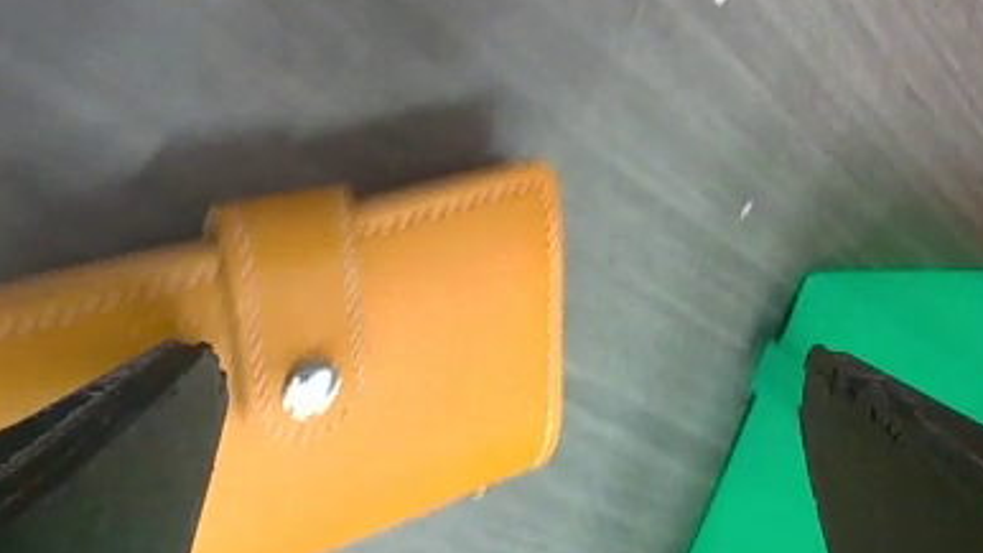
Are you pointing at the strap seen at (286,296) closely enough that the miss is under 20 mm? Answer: no
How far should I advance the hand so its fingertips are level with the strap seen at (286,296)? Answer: about 0.013 m
